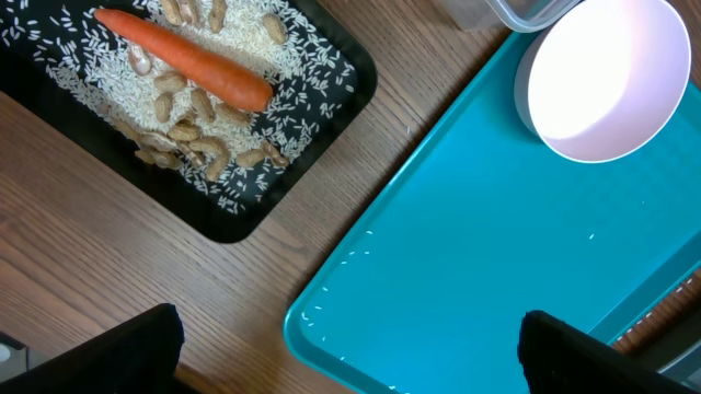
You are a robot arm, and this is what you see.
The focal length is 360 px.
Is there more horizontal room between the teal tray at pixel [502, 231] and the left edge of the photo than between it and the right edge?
yes
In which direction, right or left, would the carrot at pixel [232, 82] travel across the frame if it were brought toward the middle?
right
